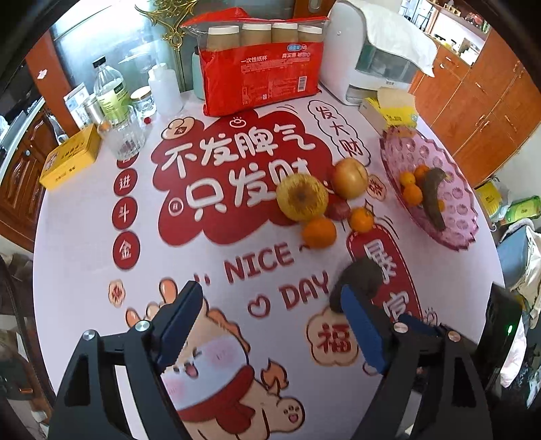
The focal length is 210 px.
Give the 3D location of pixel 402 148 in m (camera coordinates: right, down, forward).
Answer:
(0.284, -0.172, 0.352)

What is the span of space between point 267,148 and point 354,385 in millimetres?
415

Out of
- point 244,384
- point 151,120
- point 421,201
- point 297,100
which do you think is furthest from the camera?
point 297,100

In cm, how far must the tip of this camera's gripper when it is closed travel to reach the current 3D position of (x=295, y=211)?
15.5

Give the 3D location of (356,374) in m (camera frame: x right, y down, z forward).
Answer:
(0.124, 0.205, 0.224)

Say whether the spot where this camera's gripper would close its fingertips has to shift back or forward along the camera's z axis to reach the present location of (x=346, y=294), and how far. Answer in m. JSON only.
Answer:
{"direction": "back", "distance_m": 0.022}

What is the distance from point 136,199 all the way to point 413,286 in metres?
0.489

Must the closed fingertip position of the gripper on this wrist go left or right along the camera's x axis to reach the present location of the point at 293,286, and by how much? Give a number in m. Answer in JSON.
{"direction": "right", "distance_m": 0.033}

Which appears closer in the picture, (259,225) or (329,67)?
(259,225)

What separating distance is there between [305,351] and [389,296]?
15.4 cm

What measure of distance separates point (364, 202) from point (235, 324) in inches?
11.09

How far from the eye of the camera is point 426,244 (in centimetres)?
31.2

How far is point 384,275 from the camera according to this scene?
284 millimetres

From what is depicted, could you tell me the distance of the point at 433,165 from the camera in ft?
1.155

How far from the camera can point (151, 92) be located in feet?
1.100

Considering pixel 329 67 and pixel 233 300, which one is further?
pixel 329 67

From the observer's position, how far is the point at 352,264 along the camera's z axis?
24.6cm

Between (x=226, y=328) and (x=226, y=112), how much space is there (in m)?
0.390

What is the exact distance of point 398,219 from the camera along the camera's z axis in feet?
1.067

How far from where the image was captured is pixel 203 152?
34.5 centimetres

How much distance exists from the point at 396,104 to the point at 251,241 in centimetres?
47.9

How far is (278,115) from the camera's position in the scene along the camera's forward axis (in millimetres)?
400

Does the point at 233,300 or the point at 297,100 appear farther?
the point at 297,100

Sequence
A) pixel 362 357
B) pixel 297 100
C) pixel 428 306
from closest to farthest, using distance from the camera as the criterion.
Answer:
pixel 362 357 < pixel 428 306 < pixel 297 100

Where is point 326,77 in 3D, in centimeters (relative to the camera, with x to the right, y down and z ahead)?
(15.0, -39.5, 42.0)

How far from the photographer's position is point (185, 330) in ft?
0.288

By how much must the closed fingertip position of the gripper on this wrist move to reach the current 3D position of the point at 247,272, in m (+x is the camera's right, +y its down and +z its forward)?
(-0.029, 0.022, 0.142)
